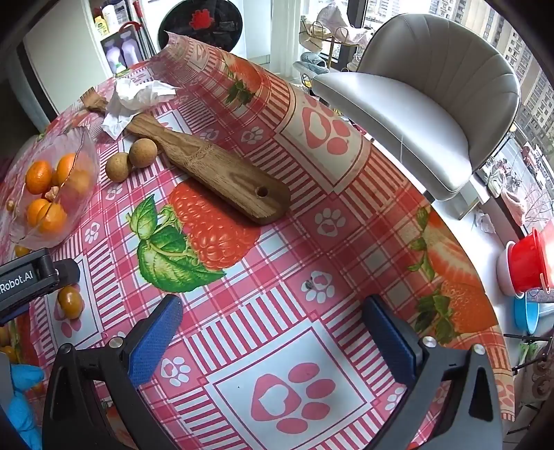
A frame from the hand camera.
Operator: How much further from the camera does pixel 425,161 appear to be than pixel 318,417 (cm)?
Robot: 13.2
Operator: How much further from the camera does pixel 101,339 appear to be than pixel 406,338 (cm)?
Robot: 4.1
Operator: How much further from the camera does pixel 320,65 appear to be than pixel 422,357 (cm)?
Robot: 56.8
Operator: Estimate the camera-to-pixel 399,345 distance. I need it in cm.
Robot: 6.7
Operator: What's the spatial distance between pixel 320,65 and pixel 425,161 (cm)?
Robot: 69.4
